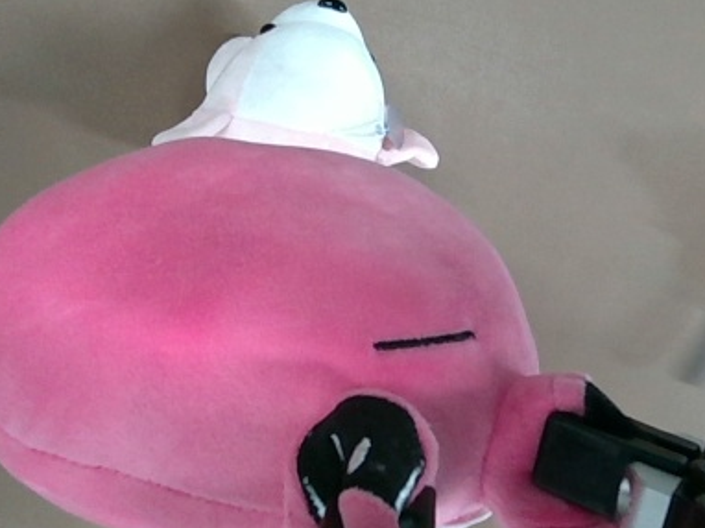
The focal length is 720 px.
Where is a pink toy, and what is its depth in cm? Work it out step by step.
Pixel: (181, 327)
Opposite edges: (59, 505), (524, 310)
Size in the image = sqrt((524 - 59)^2 + (505 - 310)^2) = 504 px
Physical size ≈ 13.6 cm
Depth = focal length * physical size / size in the image = 720 * 13.6 / 504 = 19.4 cm
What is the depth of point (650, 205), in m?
0.731
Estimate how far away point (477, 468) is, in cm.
19.3
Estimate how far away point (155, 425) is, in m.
0.178
